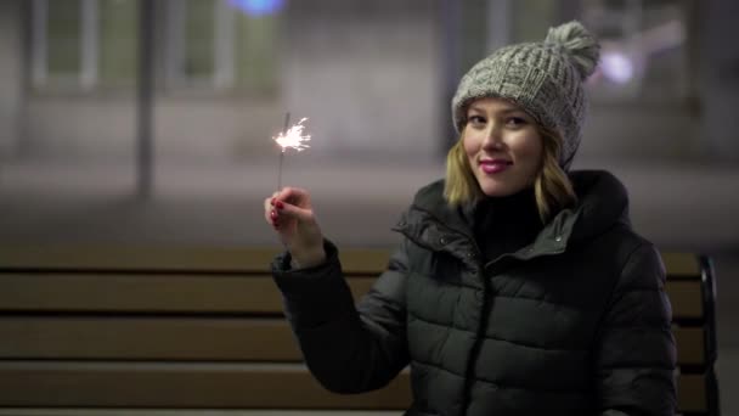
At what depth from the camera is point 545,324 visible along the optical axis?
70.9 inches

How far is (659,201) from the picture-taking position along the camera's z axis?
34.6 feet

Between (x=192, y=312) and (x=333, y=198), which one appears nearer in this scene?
(x=192, y=312)

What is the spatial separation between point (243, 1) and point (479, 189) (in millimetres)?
16617

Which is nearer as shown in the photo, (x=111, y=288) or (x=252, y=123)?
(x=111, y=288)

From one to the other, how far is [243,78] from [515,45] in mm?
16602

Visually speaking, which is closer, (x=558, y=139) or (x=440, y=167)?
(x=558, y=139)

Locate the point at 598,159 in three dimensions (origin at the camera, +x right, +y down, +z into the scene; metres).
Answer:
(3.93, -0.82, 17.44)

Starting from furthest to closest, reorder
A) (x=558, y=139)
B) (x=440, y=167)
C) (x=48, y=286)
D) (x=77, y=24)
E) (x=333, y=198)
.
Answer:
(x=77, y=24) → (x=440, y=167) → (x=333, y=198) → (x=48, y=286) → (x=558, y=139)

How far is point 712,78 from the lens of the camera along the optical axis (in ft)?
57.7

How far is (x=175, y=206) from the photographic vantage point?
9.76 metres

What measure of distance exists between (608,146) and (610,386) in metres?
16.8

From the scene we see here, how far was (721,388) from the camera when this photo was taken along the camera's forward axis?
367cm

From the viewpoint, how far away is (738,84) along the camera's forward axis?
1753 centimetres

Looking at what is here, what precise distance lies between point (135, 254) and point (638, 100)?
654 inches

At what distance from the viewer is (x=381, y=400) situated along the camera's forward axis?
2367 millimetres

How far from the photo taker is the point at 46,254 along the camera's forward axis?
2.36 m

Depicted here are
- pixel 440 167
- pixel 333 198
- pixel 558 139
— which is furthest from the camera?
pixel 440 167

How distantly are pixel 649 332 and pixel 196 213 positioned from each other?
7682mm

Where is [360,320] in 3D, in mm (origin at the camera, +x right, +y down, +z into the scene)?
(-18, 216, 1954)

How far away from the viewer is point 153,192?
1109 cm

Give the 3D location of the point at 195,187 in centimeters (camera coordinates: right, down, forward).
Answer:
(-204, -23, 1190)

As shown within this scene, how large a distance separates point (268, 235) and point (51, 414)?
16.5 ft
